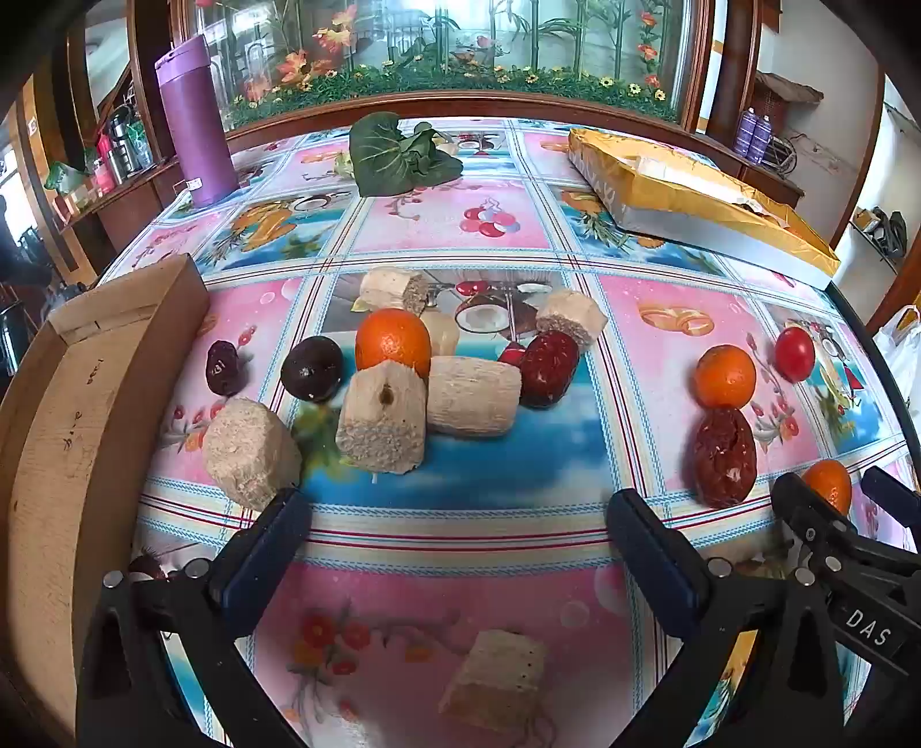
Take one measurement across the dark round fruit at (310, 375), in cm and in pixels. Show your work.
Actual size ≈ 2.7 cm
Opposite edges: (296, 399), (333, 340)
Size in the image = √((333 − 296)² + (399 − 340)²) = 70 px
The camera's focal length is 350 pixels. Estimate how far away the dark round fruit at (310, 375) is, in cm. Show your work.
Depth = focal length × actual size ÷ size in the image = 350 × 2.7 ÷ 70 = 13.5 cm
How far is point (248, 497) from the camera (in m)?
0.094
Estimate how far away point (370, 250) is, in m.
0.202
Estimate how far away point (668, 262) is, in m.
0.205
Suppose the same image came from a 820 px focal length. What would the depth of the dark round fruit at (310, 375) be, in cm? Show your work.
Depth = focal length × actual size ÷ size in the image = 820 × 2.7 ÷ 70 = 31.6 cm
